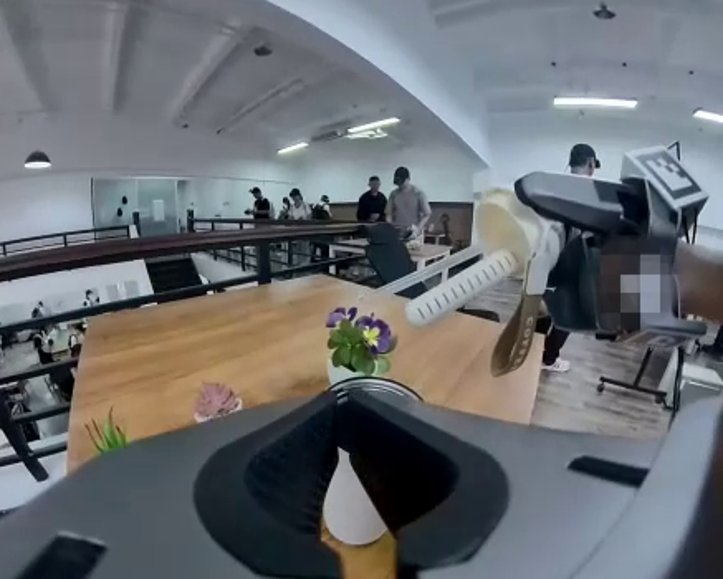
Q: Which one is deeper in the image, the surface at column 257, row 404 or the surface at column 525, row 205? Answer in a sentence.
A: The surface at column 257, row 404 is further away.
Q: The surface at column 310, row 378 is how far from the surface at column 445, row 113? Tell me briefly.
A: 125.9 inches or so.
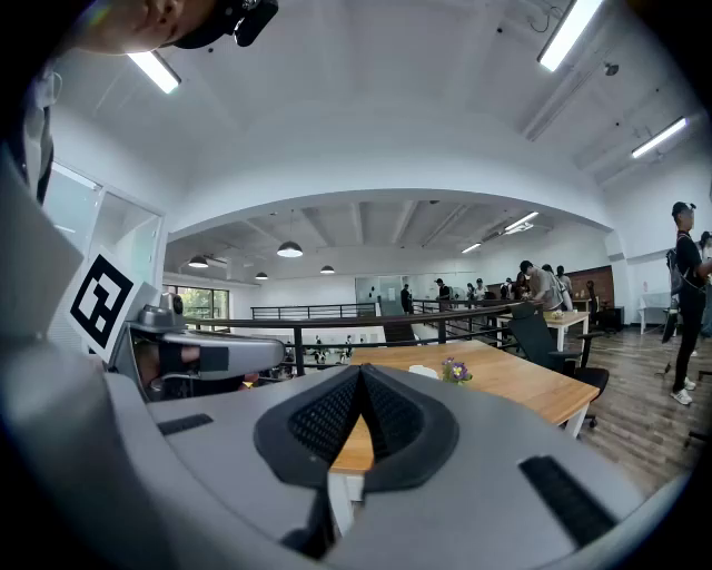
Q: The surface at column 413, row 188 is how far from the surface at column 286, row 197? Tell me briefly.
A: 46.4 inches or so.
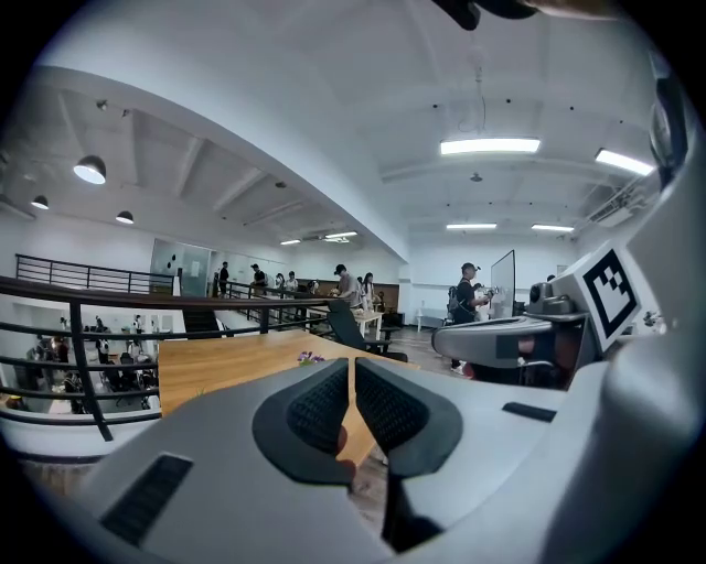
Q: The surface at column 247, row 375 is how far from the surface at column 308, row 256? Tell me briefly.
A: 244.5 inches or so.
